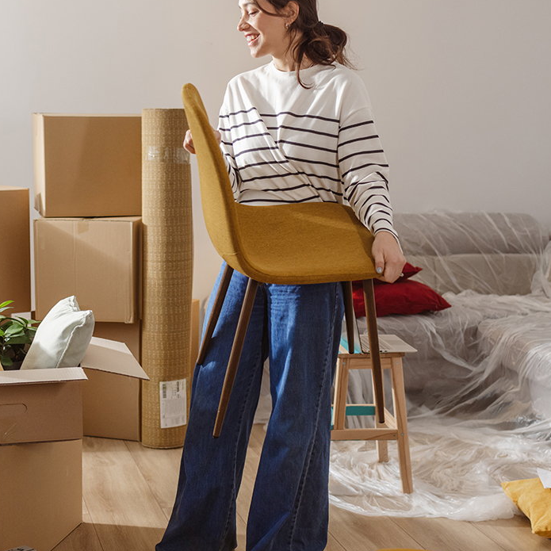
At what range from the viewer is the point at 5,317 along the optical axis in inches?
89.0

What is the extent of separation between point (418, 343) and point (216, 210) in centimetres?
168

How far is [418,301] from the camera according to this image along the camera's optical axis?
3.26m

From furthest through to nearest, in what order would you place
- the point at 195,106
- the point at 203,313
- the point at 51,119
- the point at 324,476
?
the point at 203,313, the point at 51,119, the point at 324,476, the point at 195,106

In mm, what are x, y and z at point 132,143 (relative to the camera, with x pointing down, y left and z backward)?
(-444, 482, -2964)

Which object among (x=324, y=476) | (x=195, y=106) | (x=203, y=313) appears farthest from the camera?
(x=203, y=313)

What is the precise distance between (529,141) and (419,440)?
71.4 inches

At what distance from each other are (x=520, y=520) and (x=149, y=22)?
2.42 metres

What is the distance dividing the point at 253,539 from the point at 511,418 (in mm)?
1352

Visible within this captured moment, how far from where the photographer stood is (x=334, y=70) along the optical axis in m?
1.77

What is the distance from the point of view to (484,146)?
13.2 feet

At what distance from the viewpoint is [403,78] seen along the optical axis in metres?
3.90

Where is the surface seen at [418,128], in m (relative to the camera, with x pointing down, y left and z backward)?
(-0.66, -0.65, -3.94)

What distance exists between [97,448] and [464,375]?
1.33 meters

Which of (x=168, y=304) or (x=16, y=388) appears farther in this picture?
(x=168, y=304)

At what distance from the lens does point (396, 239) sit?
1706 millimetres

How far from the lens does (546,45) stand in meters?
4.05

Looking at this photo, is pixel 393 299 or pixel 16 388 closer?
pixel 16 388

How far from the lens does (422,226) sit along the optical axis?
12.3 feet

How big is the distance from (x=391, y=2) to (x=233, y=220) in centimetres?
253

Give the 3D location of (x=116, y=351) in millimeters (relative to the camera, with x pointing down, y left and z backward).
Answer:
(188, 392, -2150)

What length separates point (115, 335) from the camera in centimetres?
298
